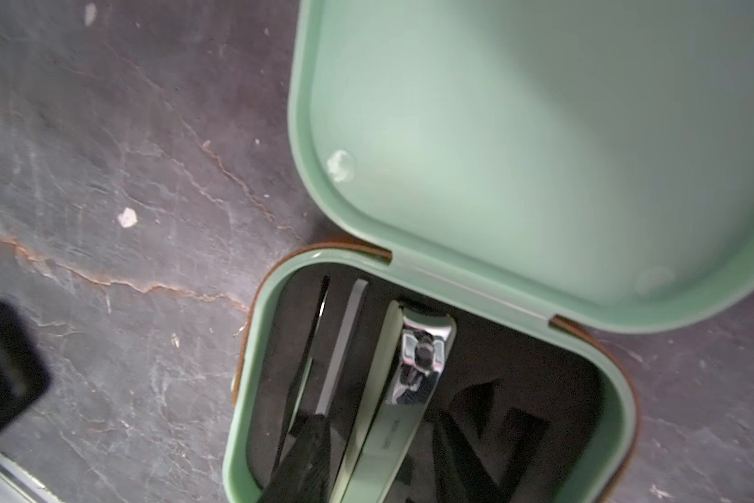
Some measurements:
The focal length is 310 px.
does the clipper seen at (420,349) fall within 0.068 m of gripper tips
Yes
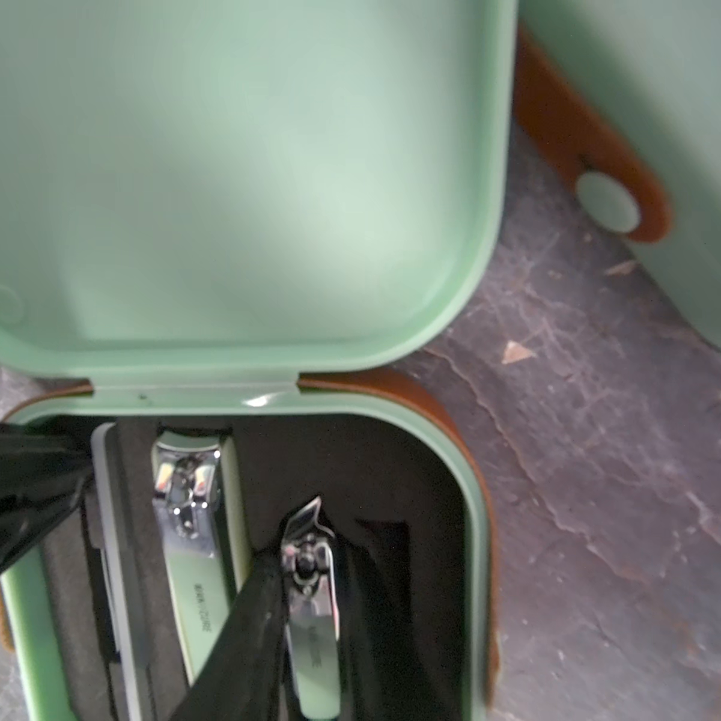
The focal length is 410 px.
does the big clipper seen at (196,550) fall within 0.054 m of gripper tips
Yes
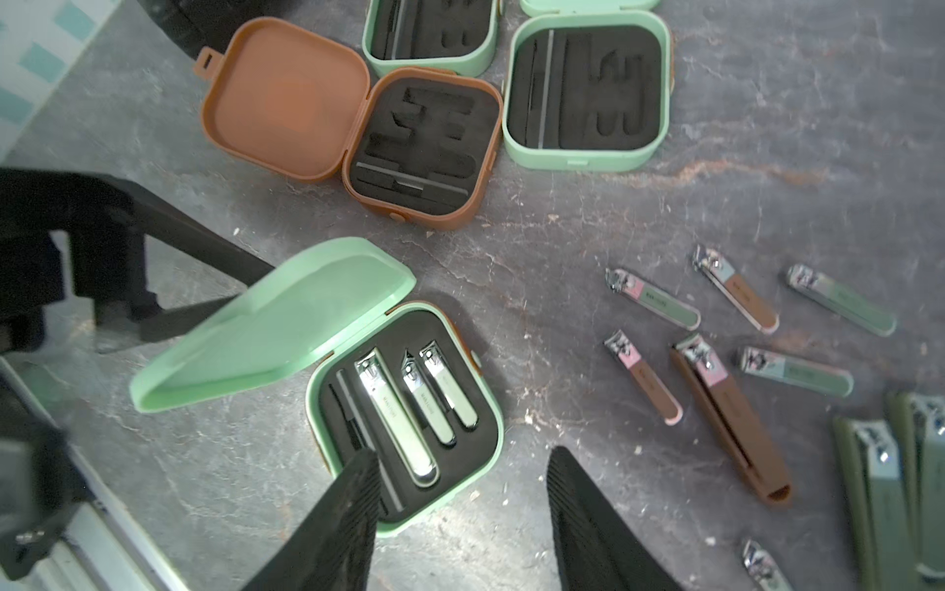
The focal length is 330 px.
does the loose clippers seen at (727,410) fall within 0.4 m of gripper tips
Yes
